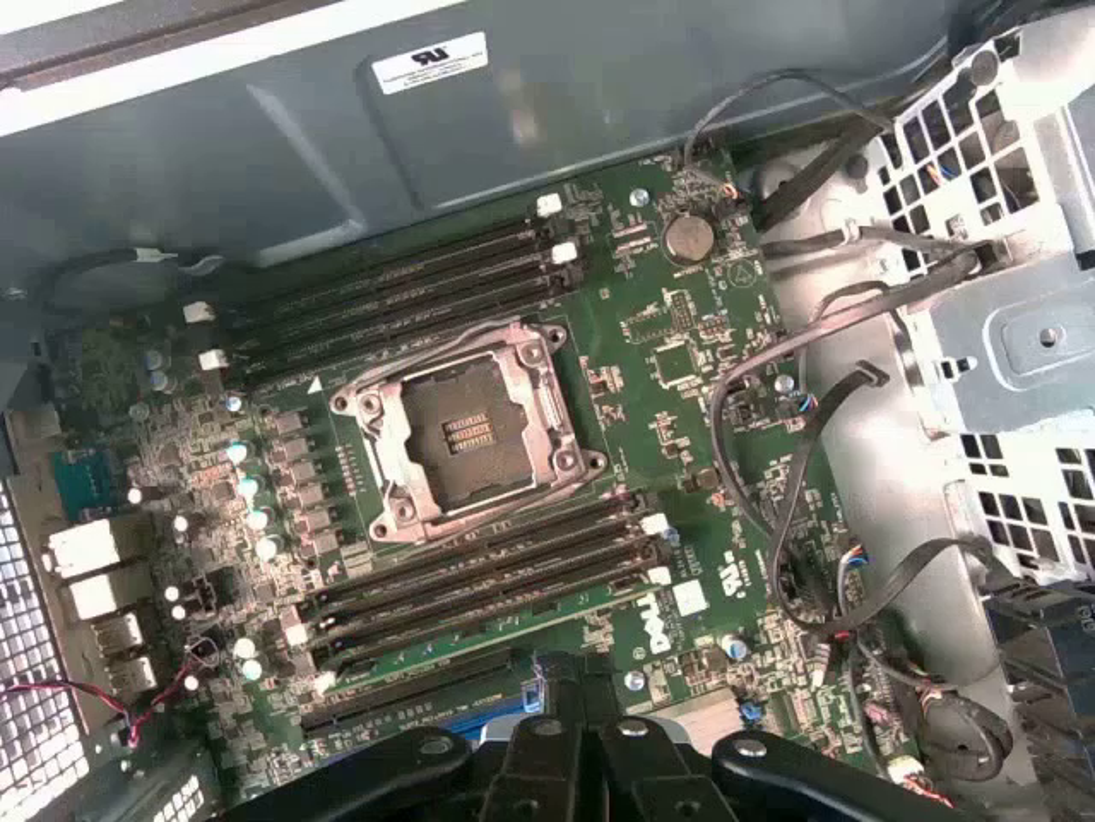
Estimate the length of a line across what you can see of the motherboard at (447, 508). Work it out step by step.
Actual size: about 29.8 cm
Endpoints: (53, 568), (789, 456)
Size in pixels = sqrt((789 - 53)^2 + (568 - 456)^2) = 744 px
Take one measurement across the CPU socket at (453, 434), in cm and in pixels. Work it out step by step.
Actual size: about 8.5 cm
Endpoints: (371, 461), (564, 399)
Size in pixels = sqrt((564 - 371)^2 + (461 - 399)^2) = 203 px
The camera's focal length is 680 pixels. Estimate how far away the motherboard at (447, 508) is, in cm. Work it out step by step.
Distance from the camera = focal length * actual size / size in pixels = 680 * 29.8 / 744 = 27.2 cm
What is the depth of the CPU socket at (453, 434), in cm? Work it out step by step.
Distance from the camera = focal length * actual size / size in pixels = 680 * 8.5 / 203 = 28.5 cm
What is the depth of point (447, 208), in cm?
28.3
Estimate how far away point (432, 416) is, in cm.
28.7
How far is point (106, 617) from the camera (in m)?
0.266
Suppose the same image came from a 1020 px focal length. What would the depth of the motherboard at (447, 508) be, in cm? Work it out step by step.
Distance from the camera = focal length * actual size / size in pixels = 1020 * 29.8 / 744 = 40.9 cm
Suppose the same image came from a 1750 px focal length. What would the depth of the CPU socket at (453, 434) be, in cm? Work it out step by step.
Distance from the camera = focal length * actual size / size in pixels = 1750 * 8.5 / 203 = 73.3 cm
